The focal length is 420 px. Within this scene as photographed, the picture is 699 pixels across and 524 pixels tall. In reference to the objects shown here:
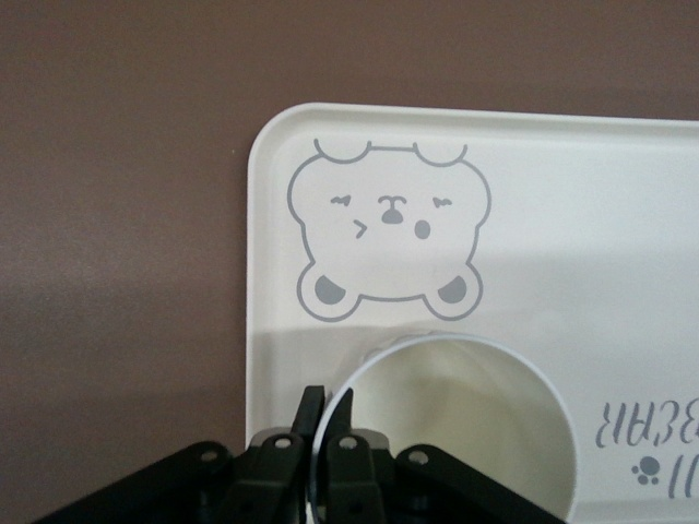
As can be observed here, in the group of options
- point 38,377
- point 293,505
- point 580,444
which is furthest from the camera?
point 580,444

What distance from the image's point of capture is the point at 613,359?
0.733ft

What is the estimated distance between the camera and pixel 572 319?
0.728 feet

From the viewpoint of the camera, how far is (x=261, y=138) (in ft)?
0.638

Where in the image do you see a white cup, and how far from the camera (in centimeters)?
[458,427], 19.4 centimeters

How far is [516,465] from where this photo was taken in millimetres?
165

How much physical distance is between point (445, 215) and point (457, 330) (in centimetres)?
5.9

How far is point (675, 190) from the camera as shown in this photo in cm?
23.1

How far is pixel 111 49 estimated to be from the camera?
204 mm

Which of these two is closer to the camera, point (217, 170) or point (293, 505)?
point (293, 505)

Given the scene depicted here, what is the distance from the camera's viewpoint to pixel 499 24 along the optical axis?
0.737ft

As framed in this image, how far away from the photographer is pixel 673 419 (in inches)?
8.89

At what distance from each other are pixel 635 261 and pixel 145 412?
26.3 centimetres

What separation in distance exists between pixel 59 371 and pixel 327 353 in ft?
0.413

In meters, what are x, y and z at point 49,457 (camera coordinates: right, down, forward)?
(-0.141, 0.089, 0.196)

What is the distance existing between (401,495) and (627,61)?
0.254 metres

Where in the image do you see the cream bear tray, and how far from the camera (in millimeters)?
(568, 218), 223 millimeters

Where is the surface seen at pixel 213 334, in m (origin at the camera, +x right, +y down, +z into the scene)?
(-0.068, 0.033, 0.205)

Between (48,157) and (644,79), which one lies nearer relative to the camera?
(48,157)
